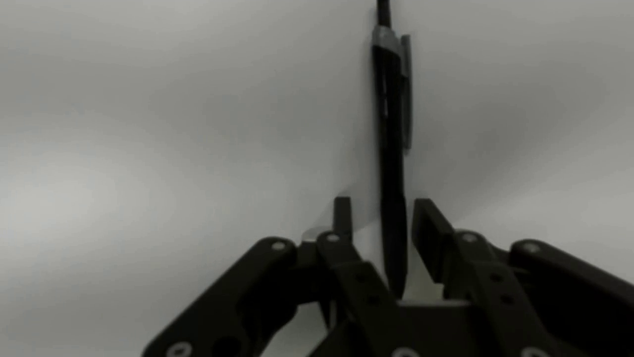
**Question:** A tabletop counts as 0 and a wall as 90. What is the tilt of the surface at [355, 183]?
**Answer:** 0 degrees

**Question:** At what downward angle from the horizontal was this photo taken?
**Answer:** 68 degrees

